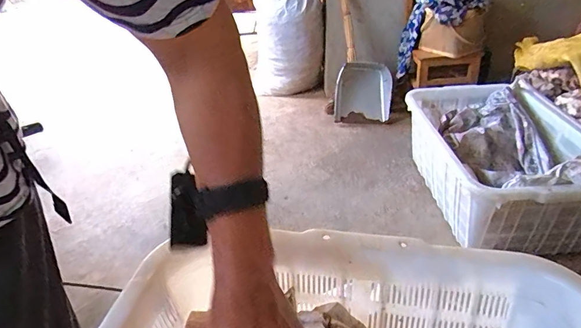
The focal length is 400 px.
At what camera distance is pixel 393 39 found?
1.771 metres

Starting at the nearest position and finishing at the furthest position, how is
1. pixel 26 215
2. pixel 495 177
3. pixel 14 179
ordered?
1. pixel 14 179
2. pixel 26 215
3. pixel 495 177

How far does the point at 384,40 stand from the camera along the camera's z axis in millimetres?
1774

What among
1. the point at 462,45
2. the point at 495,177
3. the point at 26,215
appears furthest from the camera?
the point at 462,45

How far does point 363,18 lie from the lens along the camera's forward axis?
1757 millimetres

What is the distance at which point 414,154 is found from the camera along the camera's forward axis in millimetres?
1457

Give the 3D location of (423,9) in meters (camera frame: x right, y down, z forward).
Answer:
(0.571, -0.665, 1.635)

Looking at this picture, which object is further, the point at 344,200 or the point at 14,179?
the point at 344,200

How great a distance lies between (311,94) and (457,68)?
0.734 metres

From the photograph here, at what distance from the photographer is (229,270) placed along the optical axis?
1.070 feet

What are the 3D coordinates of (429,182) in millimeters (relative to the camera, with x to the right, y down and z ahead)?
(477, 61, 1344)

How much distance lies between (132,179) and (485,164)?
4.041ft

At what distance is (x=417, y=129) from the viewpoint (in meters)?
1.374

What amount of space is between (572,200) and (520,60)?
745 millimetres

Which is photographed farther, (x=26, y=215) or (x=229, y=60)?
(x=26, y=215)

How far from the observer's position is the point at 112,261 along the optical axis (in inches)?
48.44

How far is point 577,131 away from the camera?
3.799 feet

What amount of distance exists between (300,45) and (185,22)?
1.643m

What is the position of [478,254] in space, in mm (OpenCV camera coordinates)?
(192, 92, 401)

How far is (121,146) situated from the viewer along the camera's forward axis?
171.8 cm

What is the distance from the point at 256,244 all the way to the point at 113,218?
46.10 inches

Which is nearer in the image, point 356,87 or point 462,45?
point 462,45

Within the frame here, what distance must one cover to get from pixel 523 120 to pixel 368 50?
76.5 centimetres
